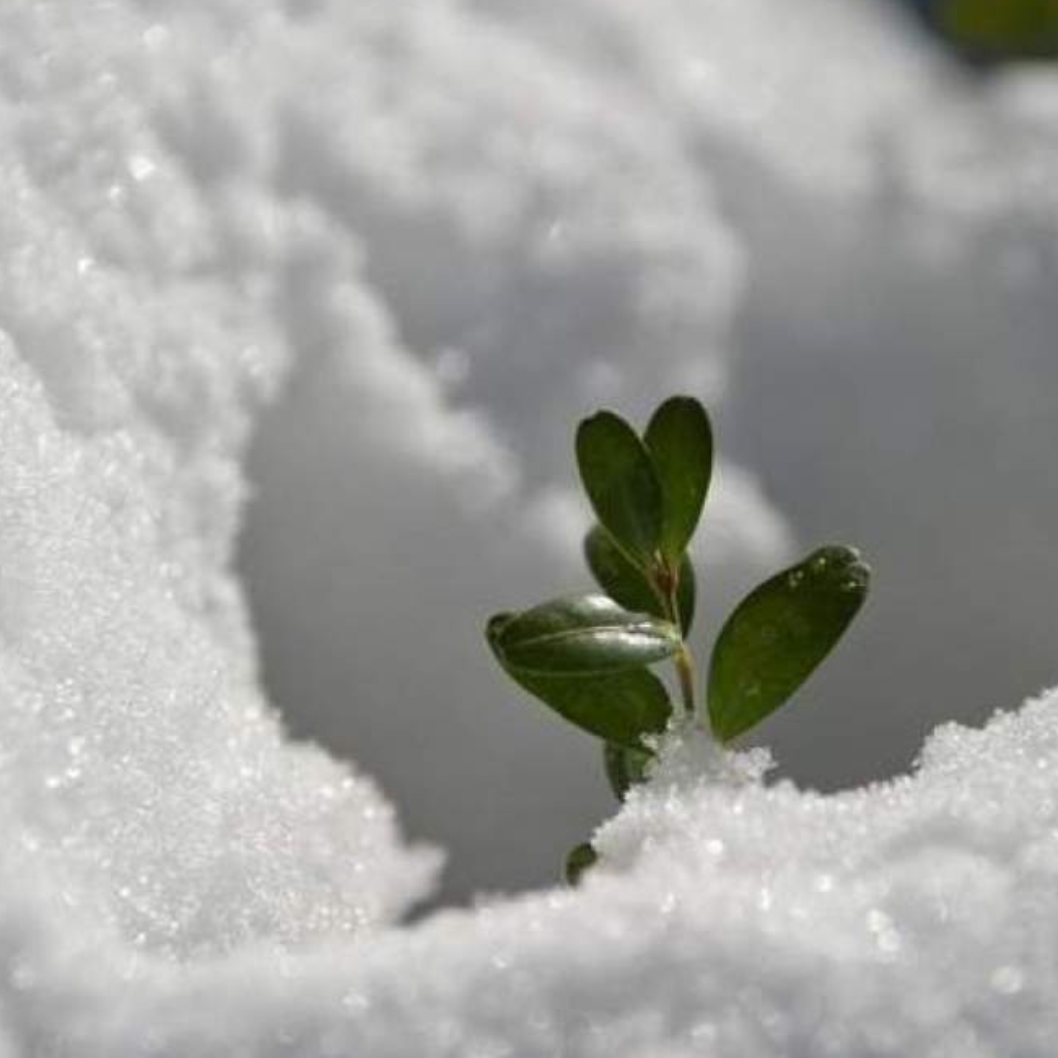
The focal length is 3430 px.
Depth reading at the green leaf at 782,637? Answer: Approximately 34.9 centimeters.
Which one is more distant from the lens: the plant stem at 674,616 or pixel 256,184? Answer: Pixel 256,184.
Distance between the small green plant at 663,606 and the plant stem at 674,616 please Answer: Approximately 0.2 centimeters.
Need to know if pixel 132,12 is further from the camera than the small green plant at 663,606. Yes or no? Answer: Yes.
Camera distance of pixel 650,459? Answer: Approximately 35.2 centimeters.
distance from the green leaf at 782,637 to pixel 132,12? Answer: Approximately 12.3 centimeters.
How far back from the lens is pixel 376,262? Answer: Approximately 43.2 centimeters.
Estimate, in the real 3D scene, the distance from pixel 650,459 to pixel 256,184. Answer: Approximately 8.8 centimeters.
